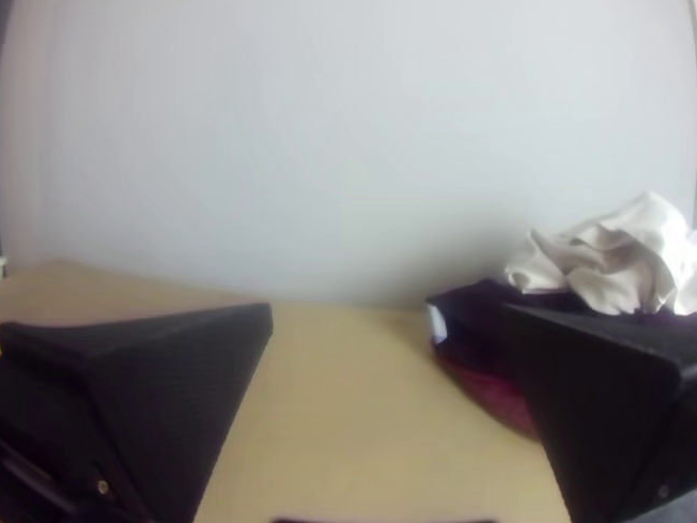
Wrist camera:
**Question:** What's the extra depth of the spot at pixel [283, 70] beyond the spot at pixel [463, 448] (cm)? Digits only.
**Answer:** 33.4

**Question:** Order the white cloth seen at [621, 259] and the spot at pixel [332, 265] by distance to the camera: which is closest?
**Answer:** white cloth seen at [621, 259]

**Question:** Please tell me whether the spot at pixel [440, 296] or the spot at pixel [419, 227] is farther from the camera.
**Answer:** spot at pixel [419, 227]

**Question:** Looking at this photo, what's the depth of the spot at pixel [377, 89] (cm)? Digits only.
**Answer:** 59.3

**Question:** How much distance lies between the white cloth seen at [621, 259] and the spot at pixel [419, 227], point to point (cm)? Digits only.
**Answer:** 39.9

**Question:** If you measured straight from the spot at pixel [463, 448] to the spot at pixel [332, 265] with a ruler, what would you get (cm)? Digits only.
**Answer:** 46.9

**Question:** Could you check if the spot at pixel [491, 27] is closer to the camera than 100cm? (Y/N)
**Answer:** Y

